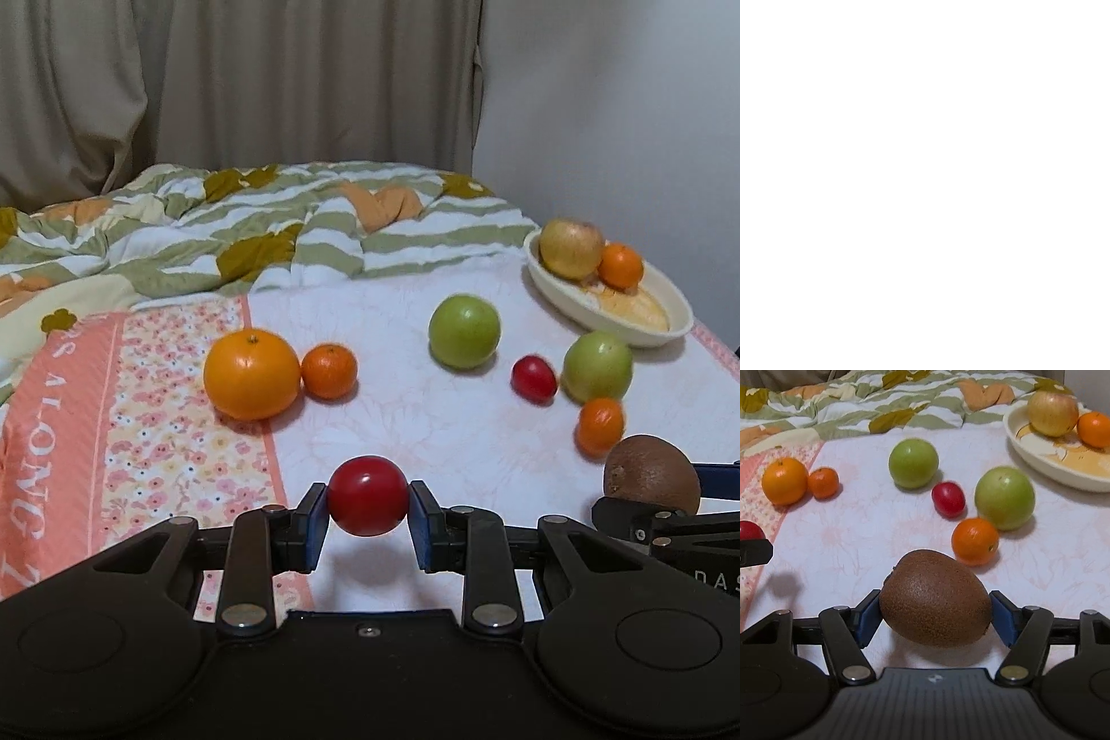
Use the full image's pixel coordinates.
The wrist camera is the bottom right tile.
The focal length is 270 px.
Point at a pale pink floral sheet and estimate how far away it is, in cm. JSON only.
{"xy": [1074, 562], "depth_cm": 20.9}
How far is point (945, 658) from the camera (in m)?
0.167
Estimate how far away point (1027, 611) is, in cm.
9.8
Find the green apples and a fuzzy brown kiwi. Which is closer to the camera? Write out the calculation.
Green apples: at (1004, 498), depth ≈ 20.8 cm
Fuzzy brown kiwi: at (936, 598), depth ≈ 11.5 cm
Compare the depths: 11.5 < 20.8
Closer: fuzzy brown kiwi
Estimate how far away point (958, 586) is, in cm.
11.9
